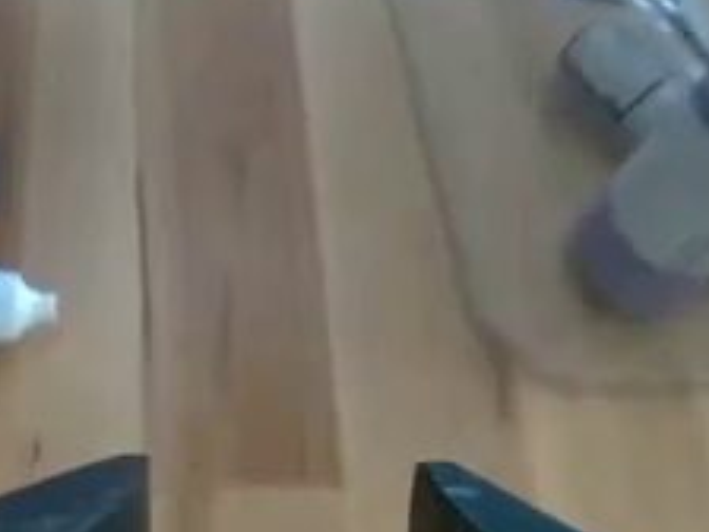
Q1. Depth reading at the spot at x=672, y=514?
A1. ~245 mm.

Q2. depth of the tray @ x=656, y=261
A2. ~255 mm.

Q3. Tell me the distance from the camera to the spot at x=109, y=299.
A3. ~235 mm.

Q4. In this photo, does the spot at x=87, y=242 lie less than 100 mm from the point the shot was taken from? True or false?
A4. False.

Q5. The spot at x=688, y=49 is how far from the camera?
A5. ~315 mm.

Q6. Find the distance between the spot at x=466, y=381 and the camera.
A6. ~248 mm.

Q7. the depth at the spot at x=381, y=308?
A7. ~252 mm.

